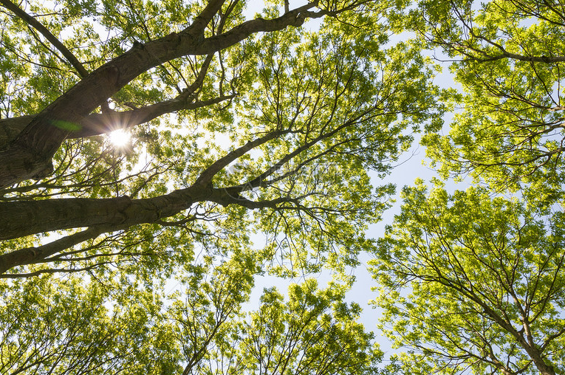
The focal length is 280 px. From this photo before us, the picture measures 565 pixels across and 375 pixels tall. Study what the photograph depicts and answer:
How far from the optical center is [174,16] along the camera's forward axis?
23.6 ft

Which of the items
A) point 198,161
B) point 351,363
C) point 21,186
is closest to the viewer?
point 21,186

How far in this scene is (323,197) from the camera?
921 centimetres

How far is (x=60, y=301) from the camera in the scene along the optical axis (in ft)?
28.7

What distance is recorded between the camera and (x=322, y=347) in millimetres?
8192

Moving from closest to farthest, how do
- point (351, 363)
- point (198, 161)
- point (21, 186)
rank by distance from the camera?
point (21, 186) < point (351, 363) < point (198, 161)

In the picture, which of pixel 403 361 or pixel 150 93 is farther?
pixel 403 361

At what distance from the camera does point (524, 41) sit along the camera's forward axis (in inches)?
300

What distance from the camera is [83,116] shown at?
3.26m

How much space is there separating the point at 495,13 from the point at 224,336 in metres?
12.1

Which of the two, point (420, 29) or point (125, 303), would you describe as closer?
point (420, 29)

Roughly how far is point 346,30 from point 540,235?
8209 mm

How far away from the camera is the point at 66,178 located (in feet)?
23.9

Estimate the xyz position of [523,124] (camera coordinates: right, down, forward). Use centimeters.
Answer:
(697, -184, 807)

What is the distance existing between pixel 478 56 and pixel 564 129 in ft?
9.04

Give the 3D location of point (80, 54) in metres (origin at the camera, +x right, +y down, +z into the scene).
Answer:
(-5.19, -3.41, 7.02)

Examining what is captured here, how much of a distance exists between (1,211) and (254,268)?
22.2 ft

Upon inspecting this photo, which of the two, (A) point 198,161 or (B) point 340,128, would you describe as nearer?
(B) point 340,128

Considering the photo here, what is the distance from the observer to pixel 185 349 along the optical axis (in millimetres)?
7774

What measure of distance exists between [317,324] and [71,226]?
23.5 feet

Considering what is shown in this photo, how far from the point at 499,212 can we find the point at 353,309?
540 cm

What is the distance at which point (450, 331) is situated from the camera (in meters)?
8.66

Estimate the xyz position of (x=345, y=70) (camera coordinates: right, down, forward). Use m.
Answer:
(1.85, -3.46, 8.13)
